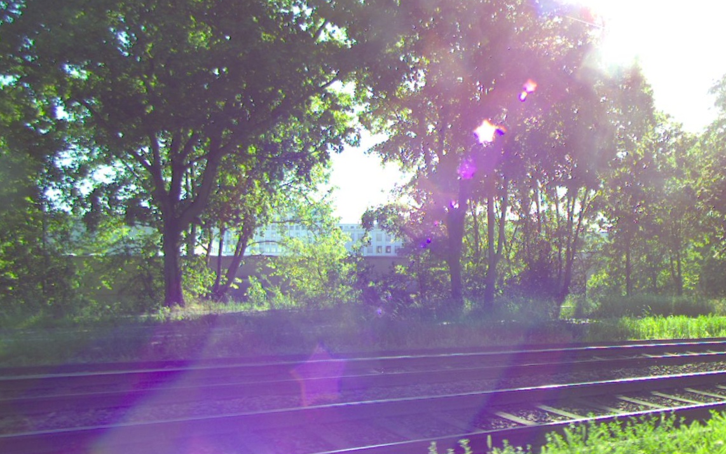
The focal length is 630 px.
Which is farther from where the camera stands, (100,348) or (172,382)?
(100,348)

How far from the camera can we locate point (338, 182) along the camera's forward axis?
136 ft

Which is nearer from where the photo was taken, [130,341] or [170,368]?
[170,368]

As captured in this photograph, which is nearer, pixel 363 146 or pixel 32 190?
pixel 363 146

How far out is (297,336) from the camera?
414 inches

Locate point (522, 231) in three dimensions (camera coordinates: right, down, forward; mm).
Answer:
(9551, 296, 37053)

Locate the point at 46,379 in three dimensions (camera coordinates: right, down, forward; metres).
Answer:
(-3.75, 1.75, 7.58)

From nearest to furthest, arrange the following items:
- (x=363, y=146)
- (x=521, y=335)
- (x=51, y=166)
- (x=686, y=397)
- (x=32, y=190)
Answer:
1. (x=686, y=397)
2. (x=521, y=335)
3. (x=363, y=146)
4. (x=51, y=166)
5. (x=32, y=190)

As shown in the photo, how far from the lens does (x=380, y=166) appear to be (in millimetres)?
33639

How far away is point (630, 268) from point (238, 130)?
2916 centimetres

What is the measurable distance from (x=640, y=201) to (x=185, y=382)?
31309mm

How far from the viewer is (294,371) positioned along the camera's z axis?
8.81 m

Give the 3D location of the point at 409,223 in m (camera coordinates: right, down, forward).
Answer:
(2.23, -0.14, 29.84)

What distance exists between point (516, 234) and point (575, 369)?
947 inches

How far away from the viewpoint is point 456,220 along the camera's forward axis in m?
27.1

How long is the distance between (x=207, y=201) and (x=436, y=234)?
10416mm

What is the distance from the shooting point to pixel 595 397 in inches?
281

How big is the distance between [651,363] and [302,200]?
3464 centimetres

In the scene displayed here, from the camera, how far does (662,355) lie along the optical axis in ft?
34.1

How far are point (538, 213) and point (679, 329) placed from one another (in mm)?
21157

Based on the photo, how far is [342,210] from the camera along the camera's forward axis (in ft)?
139

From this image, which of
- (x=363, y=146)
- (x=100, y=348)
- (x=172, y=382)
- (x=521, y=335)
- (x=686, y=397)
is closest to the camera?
(x=686, y=397)

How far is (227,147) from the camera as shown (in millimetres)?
23118
